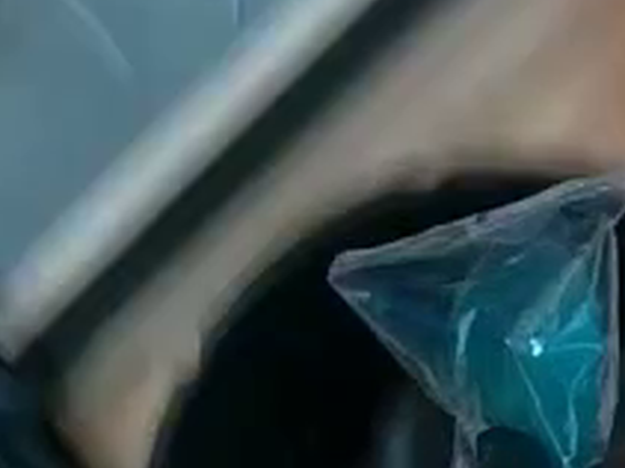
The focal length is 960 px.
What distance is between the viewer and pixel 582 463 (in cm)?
9.2

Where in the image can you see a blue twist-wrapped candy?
[519,327]

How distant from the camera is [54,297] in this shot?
1.241 ft

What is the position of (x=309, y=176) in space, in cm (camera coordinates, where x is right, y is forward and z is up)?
(0.0, 36.7, 2.1)

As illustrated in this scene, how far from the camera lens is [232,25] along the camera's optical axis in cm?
128.9

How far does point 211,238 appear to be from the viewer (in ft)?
1.23

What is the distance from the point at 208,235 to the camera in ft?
1.23

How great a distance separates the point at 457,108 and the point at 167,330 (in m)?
0.14

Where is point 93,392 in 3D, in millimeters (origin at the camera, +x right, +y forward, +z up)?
(-82, 383, -61)

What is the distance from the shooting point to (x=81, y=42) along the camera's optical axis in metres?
1.34

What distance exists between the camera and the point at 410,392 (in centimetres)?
33.6

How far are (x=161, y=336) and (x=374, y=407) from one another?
9.1 cm

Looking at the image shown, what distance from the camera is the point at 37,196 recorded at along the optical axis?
52.78 inches
